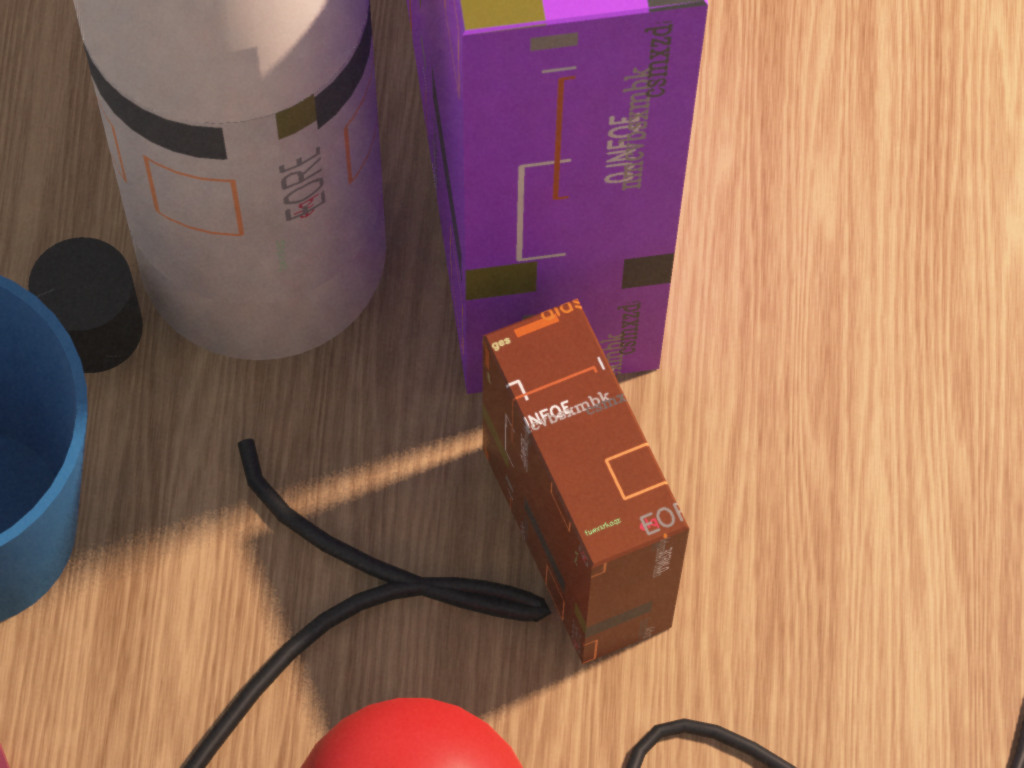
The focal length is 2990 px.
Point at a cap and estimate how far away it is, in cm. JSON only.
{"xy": [90, 299], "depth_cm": 87.3}
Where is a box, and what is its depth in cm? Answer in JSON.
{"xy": [581, 481], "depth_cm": 79.6}
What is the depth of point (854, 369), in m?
0.901
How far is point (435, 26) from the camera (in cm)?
80.5
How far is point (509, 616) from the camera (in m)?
0.865
